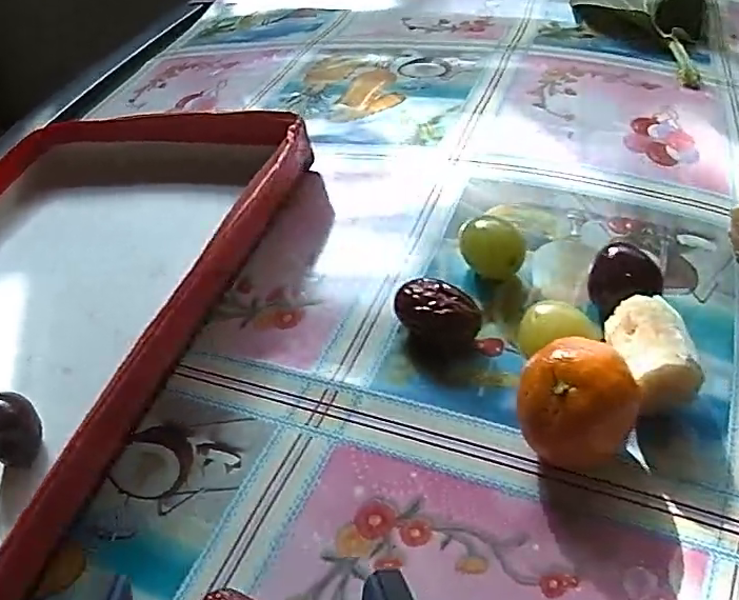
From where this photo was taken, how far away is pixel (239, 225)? About 25.2 centimetres
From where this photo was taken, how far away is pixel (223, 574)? About 17.5 centimetres
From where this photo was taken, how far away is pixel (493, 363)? About 21.9 centimetres
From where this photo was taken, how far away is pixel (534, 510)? About 17.8 centimetres
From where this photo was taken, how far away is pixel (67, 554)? About 18.5 centimetres
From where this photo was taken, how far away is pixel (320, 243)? About 28.0 centimetres
